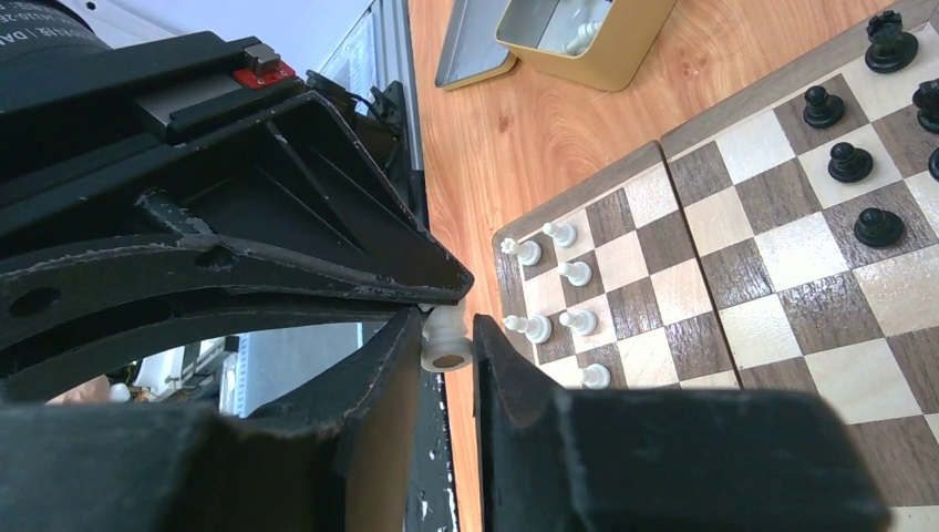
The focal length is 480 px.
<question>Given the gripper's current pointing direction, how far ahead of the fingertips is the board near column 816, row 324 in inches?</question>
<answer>1.3</answer>
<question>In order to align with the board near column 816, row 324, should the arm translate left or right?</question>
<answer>right</answer>
